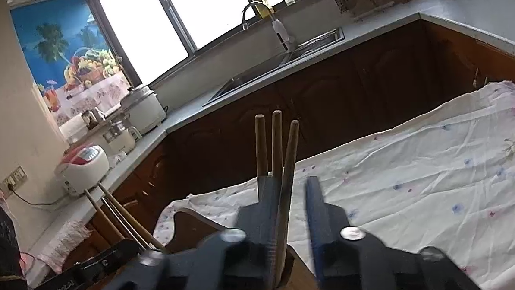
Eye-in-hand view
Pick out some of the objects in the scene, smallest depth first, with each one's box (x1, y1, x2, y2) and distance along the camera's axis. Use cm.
- white rice cooker: [56, 144, 110, 196], 101.6 cm
- stainless steel sink: [207, 28, 344, 103], 136.9 cm
- chrome faucet: [242, 1, 296, 52], 152.9 cm
- white rice cooker: [121, 84, 168, 135], 163.6 cm

